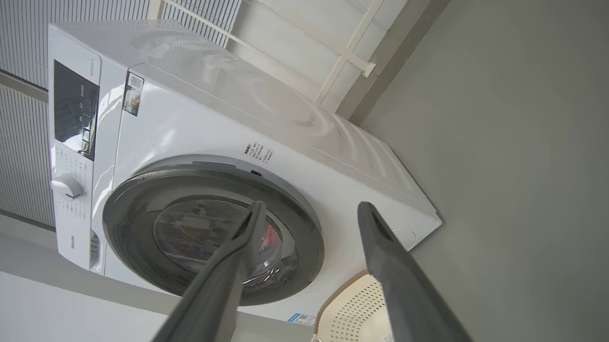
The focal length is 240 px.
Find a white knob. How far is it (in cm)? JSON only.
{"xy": [68, 186], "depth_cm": 44.5}
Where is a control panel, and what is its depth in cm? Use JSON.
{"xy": [76, 109], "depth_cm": 38.1}
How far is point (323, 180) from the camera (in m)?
0.454
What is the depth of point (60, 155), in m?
0.429
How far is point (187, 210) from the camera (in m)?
0.497
